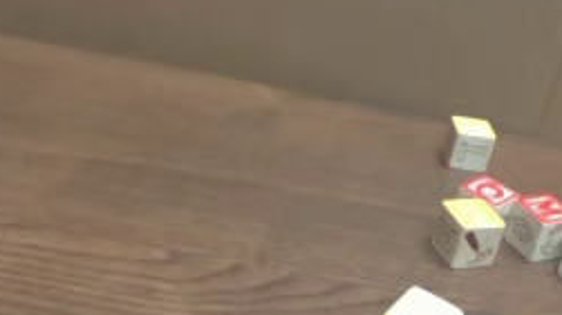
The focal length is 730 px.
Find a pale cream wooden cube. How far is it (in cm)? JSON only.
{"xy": [466, 233], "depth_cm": 41.8}
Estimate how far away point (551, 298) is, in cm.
42.8
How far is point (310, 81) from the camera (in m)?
0.617
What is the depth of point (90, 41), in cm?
60.9
